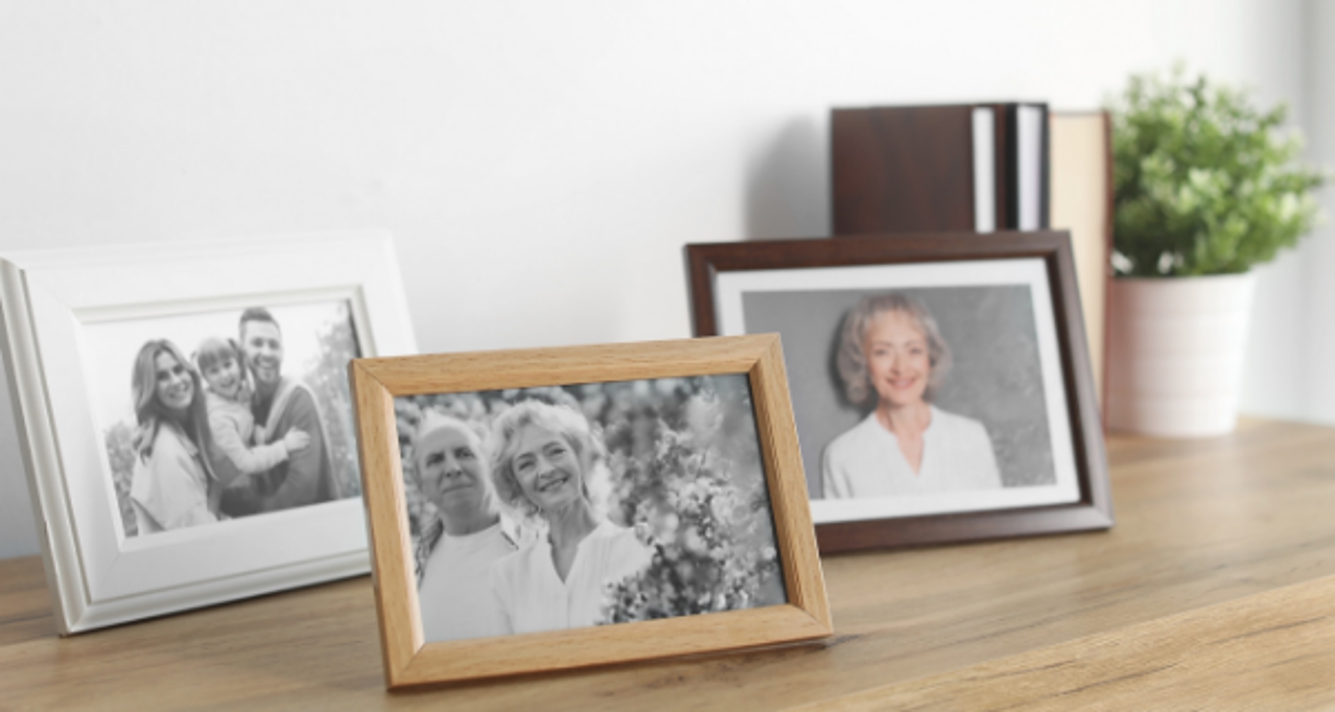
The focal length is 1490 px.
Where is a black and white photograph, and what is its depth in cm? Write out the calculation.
Pixel: (586, 503)
Endpoints: (408, 512), (768, 499)
Span in pixels = sqrt((768 - 408)**2 + (512 - 499)**2) = 360 px
True span ~ 14.0 cm
Distance from the camera = focal length * true span / span in pixels = 1490 * 14.0 / 360 = 57.9 cm
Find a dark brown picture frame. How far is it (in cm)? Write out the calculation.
Pixel: (944, 254)
Endpoints: (686, 245), (1109, 508)
Span in pixels = sqrt((1109 - 686)**2 + (508 - 245)**2) = 498 px
True span ~ 24.0 cm
Distance from the camera = focal length * true span / span in pixels = 1490 * 24.0 / 498 = 71.8 cm
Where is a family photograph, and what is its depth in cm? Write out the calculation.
Pixel: (225, 412)
Endpoints: (103, 434), (348, 392)
Span in pixels = sqrt((348 - 103)**2 + (434 - 392)**2) = 249 px
True span ~ 10.8 cm
Distance from the camera = focal length * true span / span in pixels = 1490 * 10.8 / 249 = 64.6 cm
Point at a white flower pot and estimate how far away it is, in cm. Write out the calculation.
Pixel: (1178, 354)
Endpoints: (1155, 434), (1198, 277)
Span in pixels = sqrt((1198 - 1155)**2 + (434 - 277)**2) = 163 px
True span ~ 10.0 cm
Distance from the camera = focal length * true span / span in pixels = 1490 * 10.0 / 163 = 91.4 cm
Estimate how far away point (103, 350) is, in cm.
62.7
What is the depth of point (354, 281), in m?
0.682
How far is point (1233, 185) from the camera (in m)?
0.899
